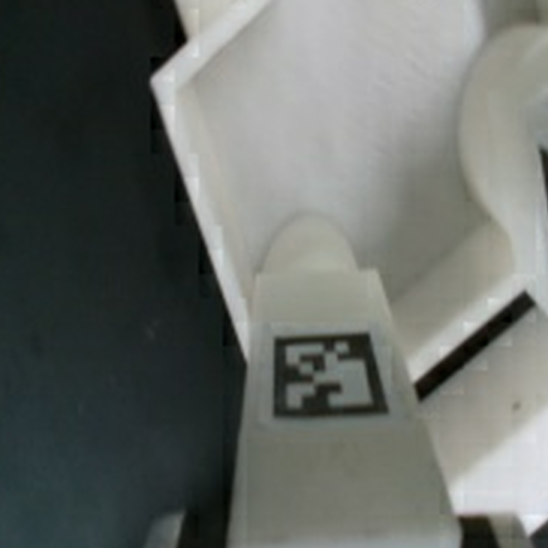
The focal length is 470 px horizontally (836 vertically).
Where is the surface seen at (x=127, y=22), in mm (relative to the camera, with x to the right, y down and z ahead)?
(-41, -40, 139)

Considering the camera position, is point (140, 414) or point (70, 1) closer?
point (70, 1)

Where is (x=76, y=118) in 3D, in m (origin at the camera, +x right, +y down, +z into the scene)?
(-0.058, -0.025, 0.144)

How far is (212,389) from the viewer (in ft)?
0.519

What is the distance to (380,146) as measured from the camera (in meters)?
0.144

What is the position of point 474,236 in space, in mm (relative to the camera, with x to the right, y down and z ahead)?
(63, -7, 146)

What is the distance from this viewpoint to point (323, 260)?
14.0 centimetres

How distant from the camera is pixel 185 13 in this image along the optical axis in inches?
4.87

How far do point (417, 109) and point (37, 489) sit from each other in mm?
142

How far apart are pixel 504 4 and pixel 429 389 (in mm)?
72

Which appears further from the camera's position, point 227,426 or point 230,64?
point 227,426

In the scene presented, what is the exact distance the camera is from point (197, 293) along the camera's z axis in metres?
0.153

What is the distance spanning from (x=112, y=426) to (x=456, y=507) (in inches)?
4.29

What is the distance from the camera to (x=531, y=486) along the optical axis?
13.1 cm

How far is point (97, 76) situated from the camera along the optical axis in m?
0.142

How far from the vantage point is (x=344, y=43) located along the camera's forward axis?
5.48 inches

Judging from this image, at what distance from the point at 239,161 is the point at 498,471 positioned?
9.1cm

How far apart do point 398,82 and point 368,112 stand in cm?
1.0

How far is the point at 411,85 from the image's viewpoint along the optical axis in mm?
141

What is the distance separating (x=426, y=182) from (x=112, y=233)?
0.318ft
